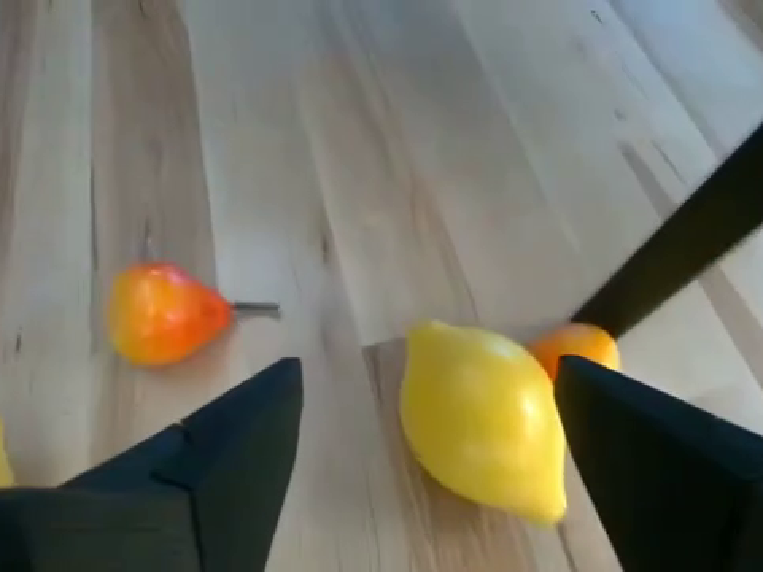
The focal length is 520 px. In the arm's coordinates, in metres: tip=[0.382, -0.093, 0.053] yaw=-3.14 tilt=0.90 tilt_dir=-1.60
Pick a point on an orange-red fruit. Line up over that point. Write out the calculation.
Orange-red fruit: pixel (166, 312)
Spot straight below the gripper: (425, 422)
Gap right in the image ≈ -0.076 m
Gap up in the image ≈ 0.032 m
Image right, in the arm's axes = (cos(yaw), sin(yaw)) = (cos(-3.14), sin(-3.14)) = (-1.000, -0.002)
Image up, in the arm's axes = (-sin(yaw), cos(yaw)) = (0.002, -1.000)
Move = gap right × image right + gap up × image up = -0.076 × (-1.000, -0.002) + 0.032 × (0.002, -1.000) = (0.076, -0.032) m
New position = tip + move = (0.382, -0.093) + (0.076, -0.032) = (0.458, -0.125) m
Length of the move = √(0.076² + (-0.032)²) = 0.082 m
Lined up before moving (within 0.02 m)? 0.082 ≥ 0.02, so no
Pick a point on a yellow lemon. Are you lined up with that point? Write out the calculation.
Yellow lemon: pixel (484, 417)
Spot straight below the gripper: (425, 422)
Gap right in the image ≈ 0.014 m
Gap up in the image ≈ 0.000 m
Image right, in the arm's axes = (cos(yaw), sin(yaw)) = (cos(-3.14), sin(-3.14)) = (-1.000, -0.002)
Image up, in the arm's axes = (-sin(yaw), cos(yaw)) = (0.002, -1.000)
Move = gap right × image right + gap up × image up = 0.014 × (-1.000, -0.002) + 0.000 × (0.002, -1.000) = (-0.014, 0.000) m
New position = tip + move = (0.382, -0.093) + (-0.014, 0.000) = (0.368, -0.093) m
Length of the move = √((-0.014)² + 0.000²) = 0.014 m
Lined up (within 0.02 m)? 0.014 < 0.02, so yes
